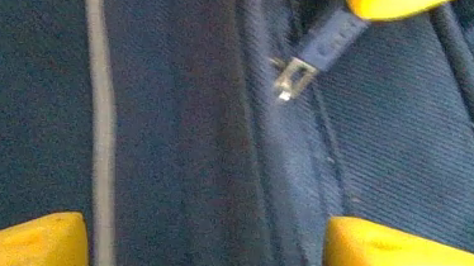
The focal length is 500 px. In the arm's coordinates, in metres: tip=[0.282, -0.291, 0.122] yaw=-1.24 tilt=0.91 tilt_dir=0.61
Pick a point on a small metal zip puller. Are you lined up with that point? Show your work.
Small metal zip puller: pixel (335, 31)
Where the gripper would land if lowered vertically: (212, 243)
Error right in the picture ≈ 0.028 m
Error up in the picture ≈ 0.040 m
Picture right, in the arm's axes = (cos(yaw), sin(yaw)) = (cos(-1.24), sin(-1.24)) = (0.325, -0.946)
Picture up, in the arm's axes = (-sin(yaw), cos(yaw)) = (0.946, 0.325)
Move = error right × picture right + error up × picture up = 0.028 × (0.325, -0.946) + 0.040 × (0.946, 0.325) = (0.047, -0.013) m
Goal = tip + move = (0.282, -0.291) + (0.047, -0.013) = (0.329, -0.304) m
Distance to move = √(0.047² + (-0.013)²) = 0.049 m
Lined up (within 0.02 m)? 0.049 ≥ 0.02, so no
